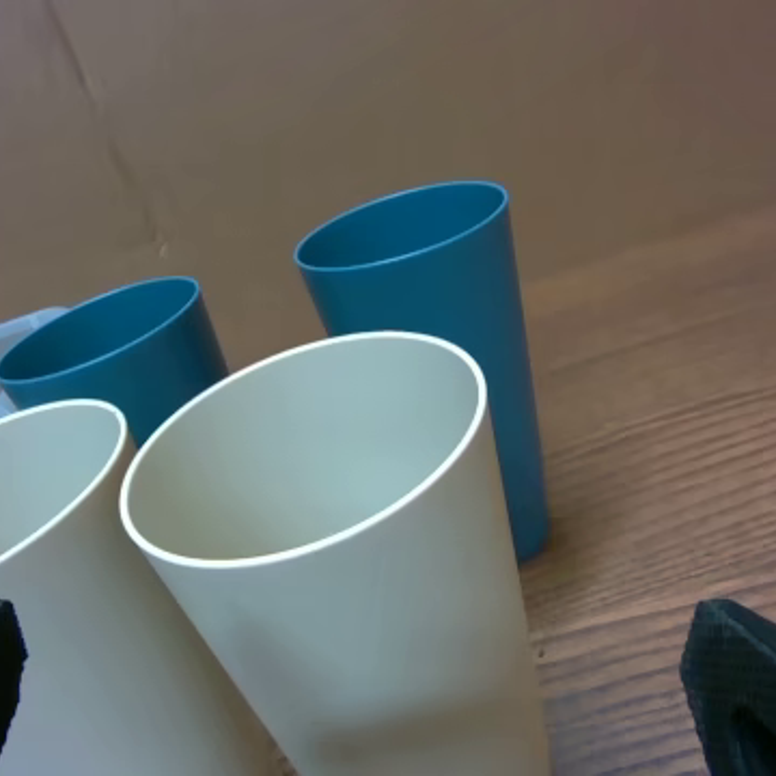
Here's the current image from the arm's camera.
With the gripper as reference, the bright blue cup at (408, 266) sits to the right.
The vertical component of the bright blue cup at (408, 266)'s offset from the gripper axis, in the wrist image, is 5 mm up.
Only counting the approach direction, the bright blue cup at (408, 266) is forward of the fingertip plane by 177 mm.
